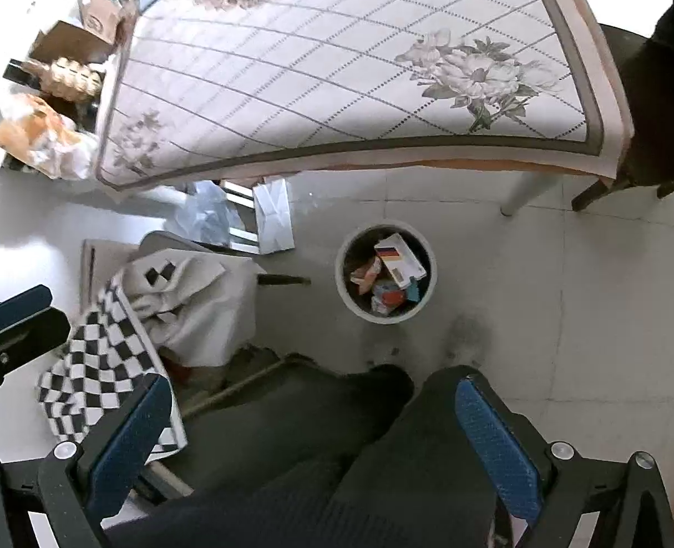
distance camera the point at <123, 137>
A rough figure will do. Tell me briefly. From the lens, the point at <123, 137> is about 52 centimetres away.
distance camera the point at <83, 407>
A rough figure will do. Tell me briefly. From the lens, the point at <83, 407> is about 55 centimetres away.
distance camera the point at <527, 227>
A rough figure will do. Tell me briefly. From the lens, the point at <527, 227> is about 94 centimetres away.
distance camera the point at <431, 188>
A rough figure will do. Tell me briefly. From the lens, the point at <431, 188> is about 104 centimetres away.
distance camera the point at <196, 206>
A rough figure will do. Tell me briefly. From the lens, the point at <196, 206> is about 108 centimetres away.
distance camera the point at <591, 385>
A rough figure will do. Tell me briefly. From the lens, the point at <591, 385> is about 83 centimetres away.
